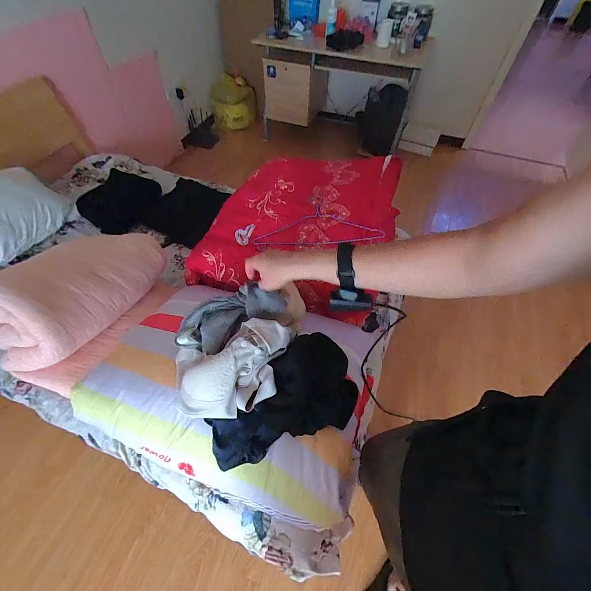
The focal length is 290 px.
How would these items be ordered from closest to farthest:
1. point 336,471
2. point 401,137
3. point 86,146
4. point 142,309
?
point 336,471 < point 142,309 < point 86,146 < point 401,137

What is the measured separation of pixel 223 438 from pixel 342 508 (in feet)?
0.831

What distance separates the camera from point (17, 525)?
109.0cm

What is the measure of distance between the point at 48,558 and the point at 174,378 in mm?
1080

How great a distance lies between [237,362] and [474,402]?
1.352 metres

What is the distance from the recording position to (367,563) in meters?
1.100

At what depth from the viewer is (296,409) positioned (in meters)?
0.567

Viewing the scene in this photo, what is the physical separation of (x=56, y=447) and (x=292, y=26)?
2.873 m

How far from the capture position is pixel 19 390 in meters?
0.949

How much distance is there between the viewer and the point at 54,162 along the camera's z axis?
1573 millimetres

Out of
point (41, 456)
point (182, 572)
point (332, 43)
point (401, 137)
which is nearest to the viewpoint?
point (182, 572)

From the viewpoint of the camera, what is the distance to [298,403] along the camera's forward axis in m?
0.570

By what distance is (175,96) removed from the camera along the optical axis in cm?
231.9

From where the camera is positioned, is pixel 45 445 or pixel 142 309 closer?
pixel 142 309

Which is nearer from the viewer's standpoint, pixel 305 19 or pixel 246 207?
pixel 246 207

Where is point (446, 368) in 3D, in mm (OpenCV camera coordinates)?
(771, 373, 1478)

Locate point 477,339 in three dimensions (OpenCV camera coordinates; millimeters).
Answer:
(902, 216, 1441)

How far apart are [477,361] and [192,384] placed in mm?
1423

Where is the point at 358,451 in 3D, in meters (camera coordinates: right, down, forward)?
(0.192, 0.472, 0.880)

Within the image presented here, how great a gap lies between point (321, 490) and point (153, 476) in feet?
1.884

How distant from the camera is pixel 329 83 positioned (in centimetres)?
223.3

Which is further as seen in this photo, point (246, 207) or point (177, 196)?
point (177, 196)

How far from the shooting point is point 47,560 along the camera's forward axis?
3.450 ft
